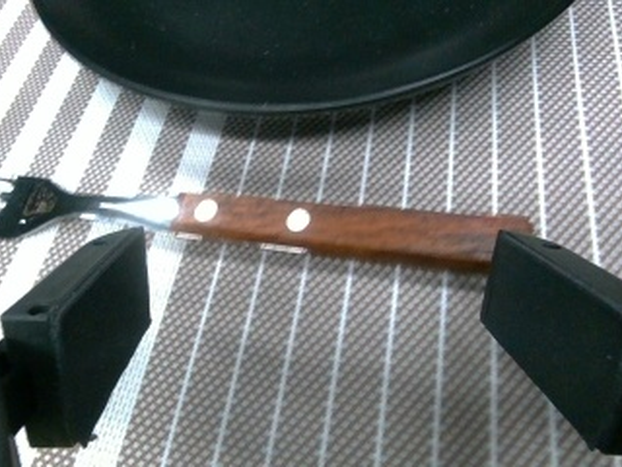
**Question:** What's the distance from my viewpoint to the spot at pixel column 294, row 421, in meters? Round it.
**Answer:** ~0.11 m.

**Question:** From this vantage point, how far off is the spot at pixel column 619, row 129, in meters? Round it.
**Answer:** ~0.14 m.

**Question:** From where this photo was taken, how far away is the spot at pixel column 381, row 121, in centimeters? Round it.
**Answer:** ~14 cm.

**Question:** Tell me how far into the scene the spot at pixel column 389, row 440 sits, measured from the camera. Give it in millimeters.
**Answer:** ~103 mm.

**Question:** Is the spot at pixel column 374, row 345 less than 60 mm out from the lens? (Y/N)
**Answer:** N.

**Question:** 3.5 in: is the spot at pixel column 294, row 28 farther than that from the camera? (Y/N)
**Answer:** Y.

